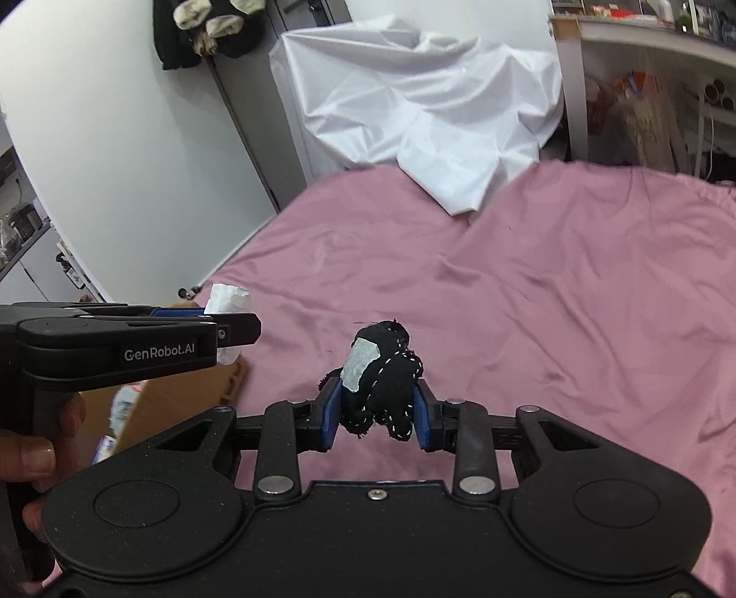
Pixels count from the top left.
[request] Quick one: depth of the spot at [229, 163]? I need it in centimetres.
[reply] approx. 142.2 centimetres
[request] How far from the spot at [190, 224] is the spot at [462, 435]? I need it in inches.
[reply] approx. 61.0 inches
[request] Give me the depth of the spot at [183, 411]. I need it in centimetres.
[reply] approx. 24.7 centimetres
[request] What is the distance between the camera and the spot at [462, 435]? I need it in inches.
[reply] approx. 3.1 inches
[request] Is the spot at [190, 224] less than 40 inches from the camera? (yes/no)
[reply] no
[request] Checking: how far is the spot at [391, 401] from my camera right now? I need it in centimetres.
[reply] approx. 13.1 centimetres
